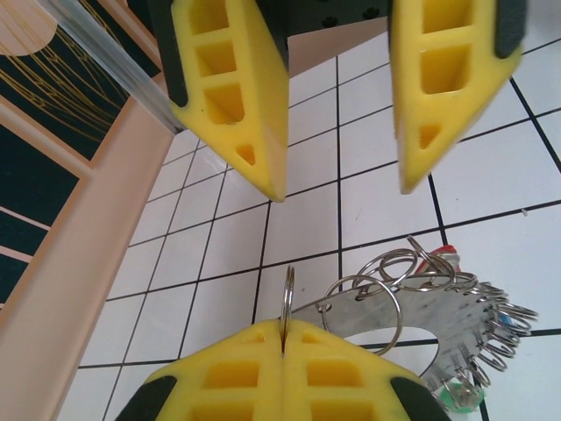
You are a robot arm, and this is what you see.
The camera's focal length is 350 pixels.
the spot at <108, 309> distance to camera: 53 centimetres
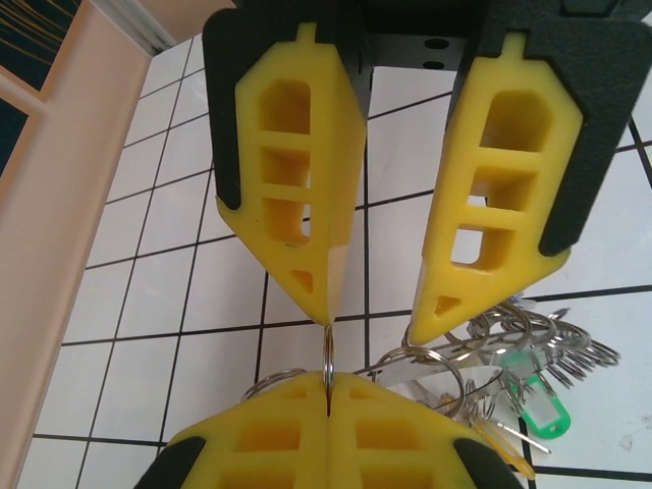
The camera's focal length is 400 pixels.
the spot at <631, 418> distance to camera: 22 centimetres
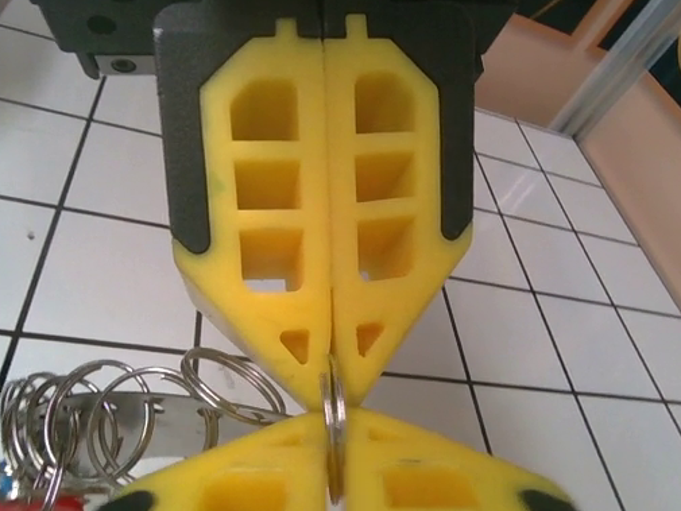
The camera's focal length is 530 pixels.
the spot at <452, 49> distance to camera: 9 centimetres
